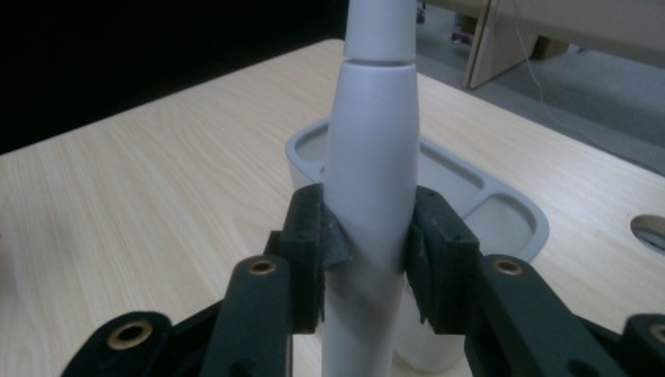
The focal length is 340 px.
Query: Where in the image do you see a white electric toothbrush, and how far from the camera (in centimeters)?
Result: (370, 181), 8.2 centimeters
